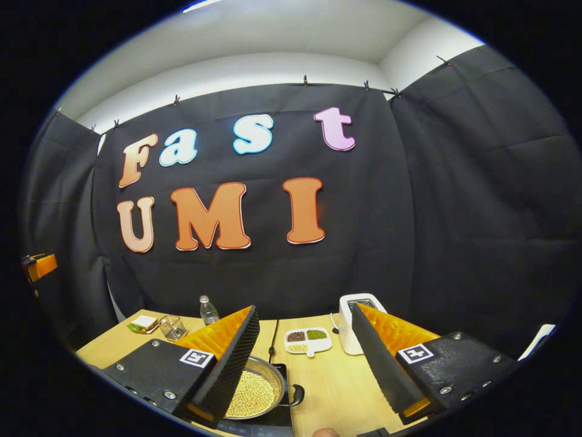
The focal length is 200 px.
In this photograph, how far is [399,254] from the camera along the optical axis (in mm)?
739

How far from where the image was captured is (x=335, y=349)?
44.9 centimetres

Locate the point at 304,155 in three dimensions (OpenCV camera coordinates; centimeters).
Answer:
(5.3, -28.4, 75.6)

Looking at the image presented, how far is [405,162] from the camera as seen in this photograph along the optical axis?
75.0cm

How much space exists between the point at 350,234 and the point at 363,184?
0.764 feet

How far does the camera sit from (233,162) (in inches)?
29.64

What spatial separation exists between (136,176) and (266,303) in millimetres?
923

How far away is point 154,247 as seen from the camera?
0.750 m

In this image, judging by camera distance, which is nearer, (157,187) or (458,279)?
(458,279)

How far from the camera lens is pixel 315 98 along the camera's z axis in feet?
2.518

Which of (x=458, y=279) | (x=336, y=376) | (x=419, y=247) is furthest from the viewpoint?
(x=419, y=247)

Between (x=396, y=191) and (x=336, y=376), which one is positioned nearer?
(x=336, y=376)

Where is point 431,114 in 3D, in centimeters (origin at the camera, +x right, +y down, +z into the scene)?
(58.4, -52.8, 58.2)

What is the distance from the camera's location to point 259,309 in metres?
0.741

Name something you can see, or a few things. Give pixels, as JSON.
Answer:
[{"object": "water bottle", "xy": [209, 310]}, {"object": "black induction cooktop", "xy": [274, 417]}, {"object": "black cable", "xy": [271, 348]}, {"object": "wooden table", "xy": [336, 389]}]

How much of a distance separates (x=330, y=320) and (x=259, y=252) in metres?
0.401

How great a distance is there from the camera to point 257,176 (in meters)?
0.750

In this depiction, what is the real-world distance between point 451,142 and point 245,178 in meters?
0.831
